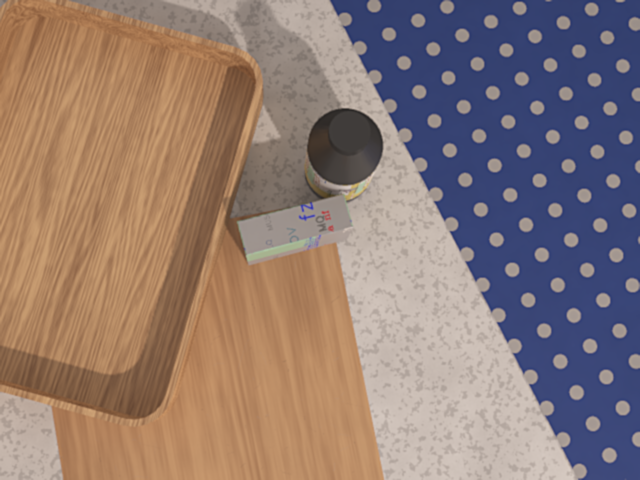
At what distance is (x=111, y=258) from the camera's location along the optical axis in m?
0.797

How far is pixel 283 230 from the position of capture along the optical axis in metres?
0.739

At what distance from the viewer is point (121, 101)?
815mm

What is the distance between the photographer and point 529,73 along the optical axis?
1523 mm

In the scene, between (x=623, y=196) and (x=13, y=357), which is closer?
(x=13, y=357)

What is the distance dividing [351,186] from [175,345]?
200 mm

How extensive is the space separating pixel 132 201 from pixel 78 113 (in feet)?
0.294

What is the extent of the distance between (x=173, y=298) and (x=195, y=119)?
0.154 metres

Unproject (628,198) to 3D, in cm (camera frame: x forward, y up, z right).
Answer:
(150.3, 6.5, 48.7)

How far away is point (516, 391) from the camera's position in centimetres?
80.1

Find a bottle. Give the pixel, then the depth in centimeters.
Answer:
[342, 154], 69.3 centimeters

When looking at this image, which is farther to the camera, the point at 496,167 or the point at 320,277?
the point at 496,167

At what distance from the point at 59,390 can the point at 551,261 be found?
91.2 cm

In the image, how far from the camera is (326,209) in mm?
743

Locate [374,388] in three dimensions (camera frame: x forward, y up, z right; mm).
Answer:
(796, -124, 46)

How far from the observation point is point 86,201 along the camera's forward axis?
0.803m

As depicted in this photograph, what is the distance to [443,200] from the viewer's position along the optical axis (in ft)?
4.885

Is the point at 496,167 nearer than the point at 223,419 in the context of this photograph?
No
